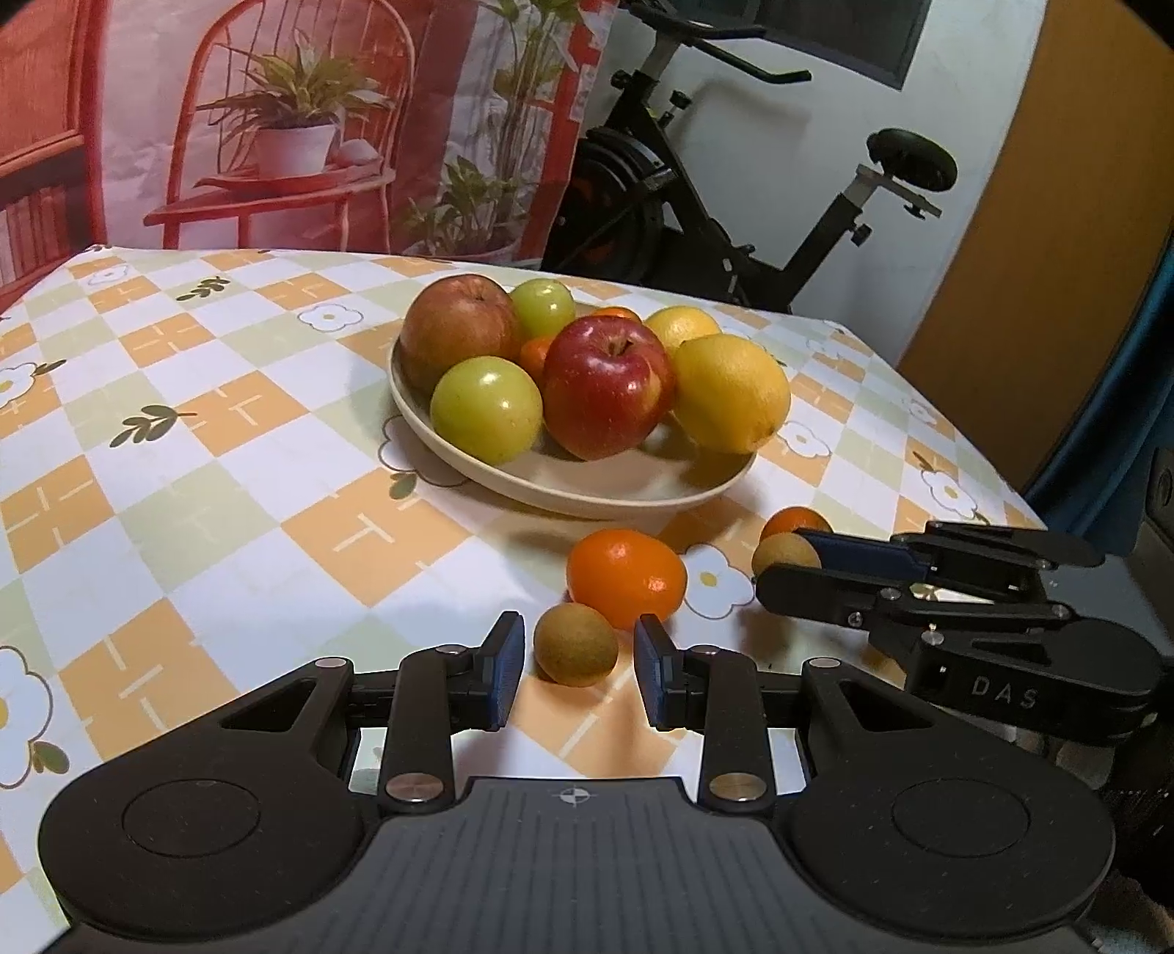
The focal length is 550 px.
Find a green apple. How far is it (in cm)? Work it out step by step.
Position in the image: (486, 405)
Opposite edges: (439, 381), (538, 433)
Apparent span = sqrt((538 - 439)^2 + (433 - 381)^2) = 112 px
Physical span: about 4.6 cm
Depth = focal length * physical span / apparent span = 550 * 4.6 / 112 = 22.6 cm
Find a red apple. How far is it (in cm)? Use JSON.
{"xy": [609, 382], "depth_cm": 22.5}
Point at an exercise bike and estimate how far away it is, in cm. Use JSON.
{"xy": [609, 233], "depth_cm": 128.0}
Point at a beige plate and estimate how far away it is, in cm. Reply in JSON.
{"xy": [666, 475], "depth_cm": 27.1}
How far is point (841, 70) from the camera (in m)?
0.959
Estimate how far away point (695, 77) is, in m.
1.186
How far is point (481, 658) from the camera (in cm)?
11.4
